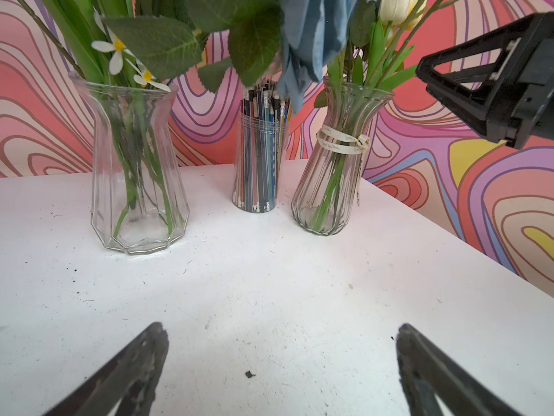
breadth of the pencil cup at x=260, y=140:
7.3 cm
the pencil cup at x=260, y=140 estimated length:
14.5 cm
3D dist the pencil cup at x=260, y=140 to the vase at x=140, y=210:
18.3 cm
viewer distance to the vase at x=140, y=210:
27.1 cm
